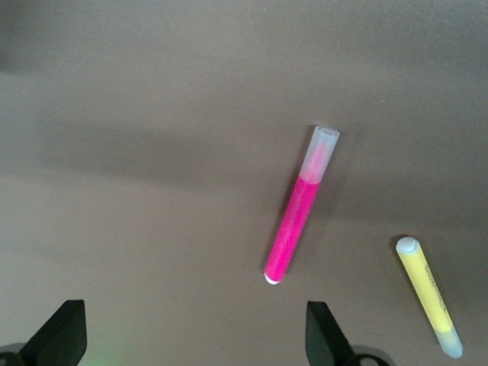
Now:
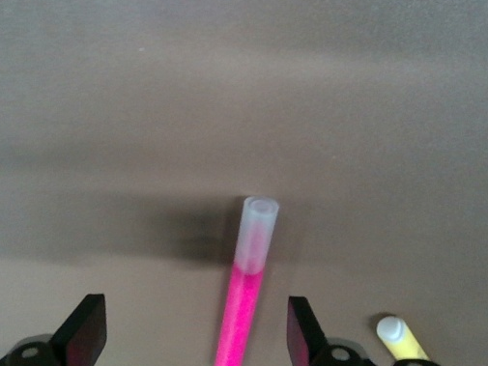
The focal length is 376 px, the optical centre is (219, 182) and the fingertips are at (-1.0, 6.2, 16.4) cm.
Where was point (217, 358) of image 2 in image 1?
[270, 258]
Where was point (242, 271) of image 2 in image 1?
[304, 181]
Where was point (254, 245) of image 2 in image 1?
[317, 161]
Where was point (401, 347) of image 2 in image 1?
[412, 258]
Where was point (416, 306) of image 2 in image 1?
[430, 231]
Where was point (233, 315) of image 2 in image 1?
[291, 219]
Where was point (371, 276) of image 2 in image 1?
[398, 200]
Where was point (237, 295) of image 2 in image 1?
[297, 201]
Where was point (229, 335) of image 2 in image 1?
[284, 237]
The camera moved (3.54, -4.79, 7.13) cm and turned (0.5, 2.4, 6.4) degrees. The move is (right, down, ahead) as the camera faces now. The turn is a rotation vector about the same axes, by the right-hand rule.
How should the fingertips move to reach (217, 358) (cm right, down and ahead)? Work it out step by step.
Match in image 1: (270, 258)
Lens distortion: small
With the camera's turn undone = (270, 258) rotated by (-0.5, -2.4, -6.4) degrees = (262, 256)
Shift in y = 256 − 358 = -102 px
Pixels from centre = 256 − 182 = 74 px
Depth = (focal length × move down − pixels from centre × move ahead) ÷ shift = (376 × (-4.79) − 74 × 7.13) ÷ (-102) = (-1801.04 − 527.62) ÷ (-102) = -2328.66 ÷ (-102) = 22.8 cm
Right of the camera = (x − centre x) × depth ÷ focal length = (217 − 219) × 22.8 ÷ 376 = -0.1 cm
Down from the camera = (y − centre y) × depth ÷ focal length = (358 − 182) × 22.8 ÷ 376 = 10.7 cm
From the fingertips = (right, down, depth) − fingertips = (-0.1, 10.7, 22.8) − (-1.0, 6.2, 16.4) = (0.9, 4.5, 6.4) cm
Would the fingertips close on that exact spot? no
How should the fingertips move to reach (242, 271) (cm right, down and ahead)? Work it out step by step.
Match in image 1: (304, 181)
Lens distortion: small
With the camera's turn undone = (304, 181) rotated by (-0.5, -2.4, -6.4) degrees = (287, 176)
Shift in y = 176 − 271 = -95 px
Pixels from centre = 176 − 182 = -6 px
Depth = (focal length × move down − pixels from centre × move ahead) ÷ shift = (376 × (-4.79) − (-6) × 7.13) ÷ (-95) = (-1801.04 − (-42.78)) ÷ (-95) = -1758.26 ÷ (-95) = 18.5 cm
Right of the camera = (x − centre x) × depth ÷ focal length = (242 − 219) × 18.5 ÷ 376 = 1.1 cm
Down from the camera = (y − centre y) × depth ÷ focal length = (271 − 182) × 18.5 ÷ 376 = 4.4 cm
From the fingertips = (right, down, depth) − fingertips = (1.1, 4.4, 18.5) − (-1.0, 6.2, 16.4) = (2.1, -1.8, 2.1) cm
Would the fingertips close on that exact spot? no
